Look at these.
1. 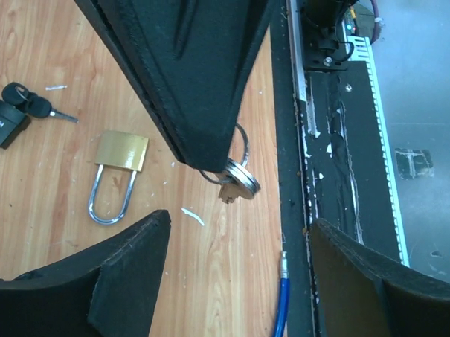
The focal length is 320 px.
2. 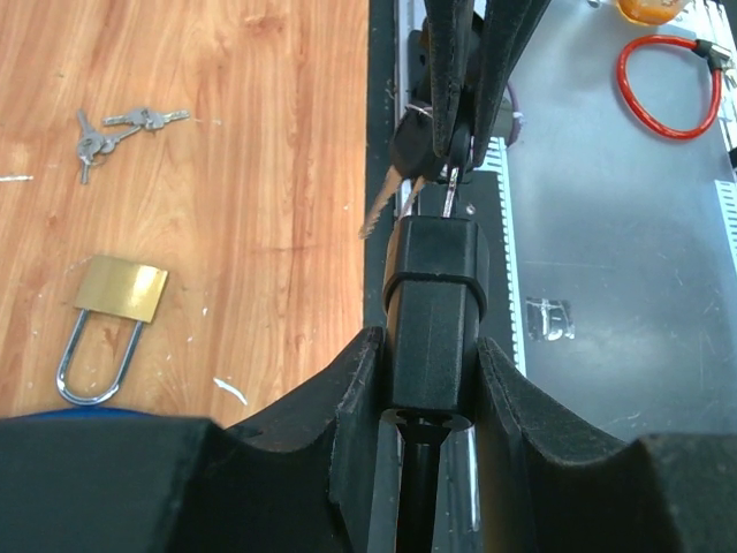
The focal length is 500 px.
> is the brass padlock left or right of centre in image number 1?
left
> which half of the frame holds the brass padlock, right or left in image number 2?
left
